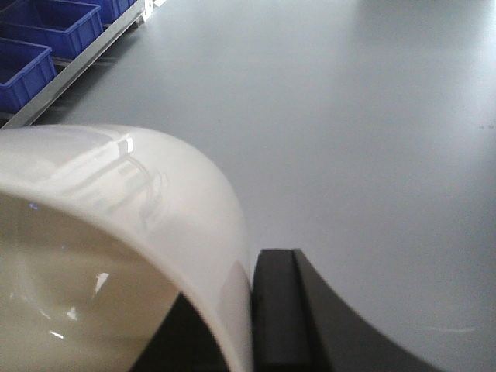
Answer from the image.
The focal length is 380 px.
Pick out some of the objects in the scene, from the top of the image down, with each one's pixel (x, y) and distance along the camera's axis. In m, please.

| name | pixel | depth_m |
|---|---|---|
| blue plastic bin | [68, 28] | 2.305 |
| blue plastic bin | [25, 68] | 1.786 |

